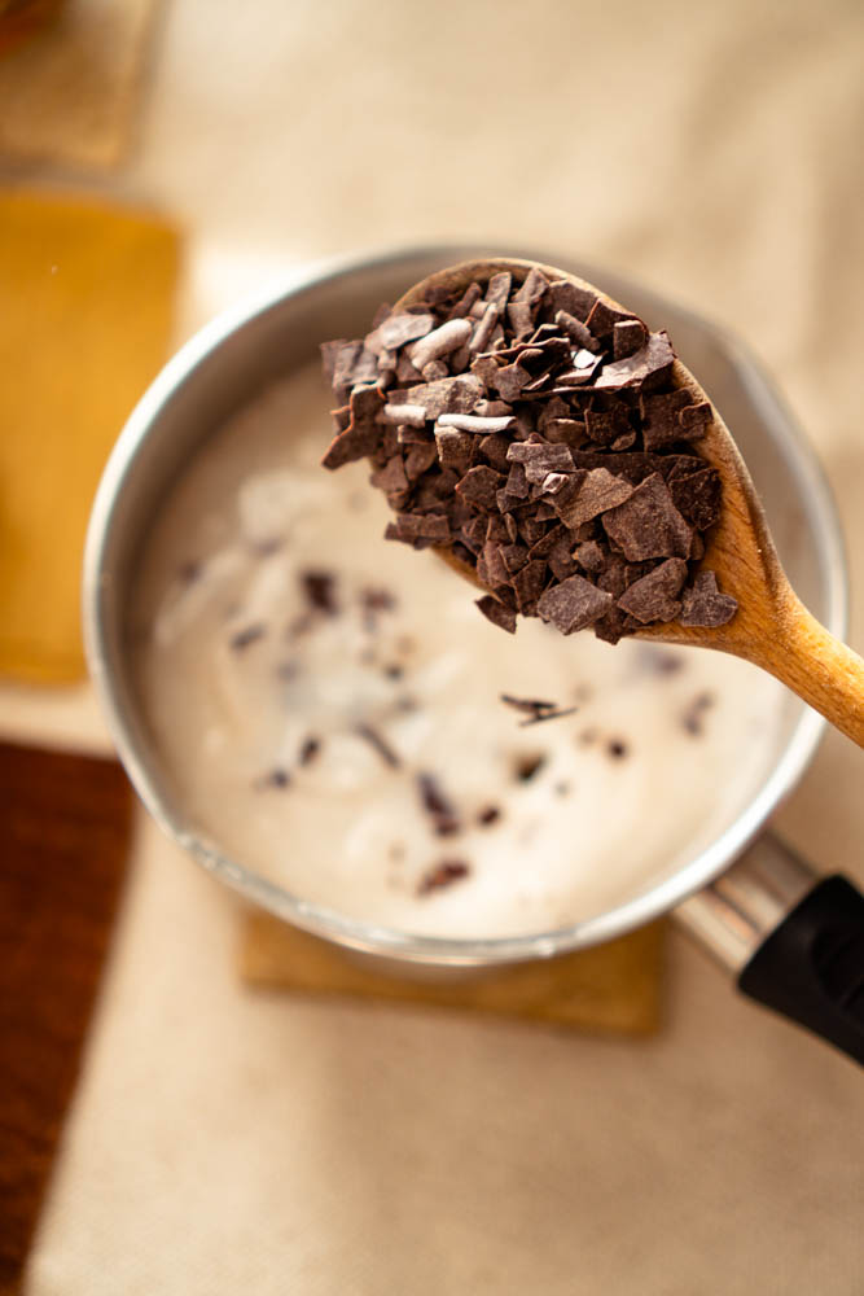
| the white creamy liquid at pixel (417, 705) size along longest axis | 13.0 centimetres |
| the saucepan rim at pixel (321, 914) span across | 14.5 centimetres |
